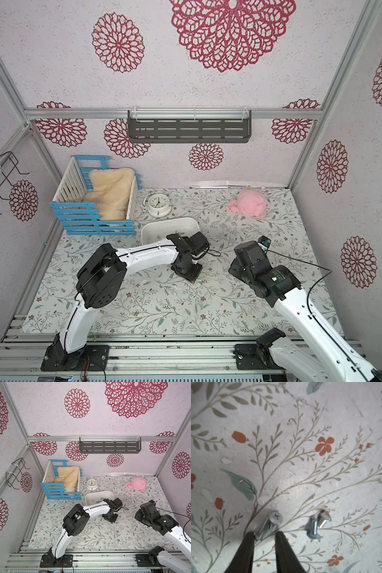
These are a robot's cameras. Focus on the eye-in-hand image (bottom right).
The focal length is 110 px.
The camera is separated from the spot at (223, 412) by 0.06 metres.
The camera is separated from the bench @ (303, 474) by 0.09 metres.
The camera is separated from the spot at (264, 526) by 0.09 metres.
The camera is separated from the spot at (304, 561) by 0.12 metres.
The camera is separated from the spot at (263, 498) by 0.08 metres.
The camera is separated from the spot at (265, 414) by 0.07 metres.
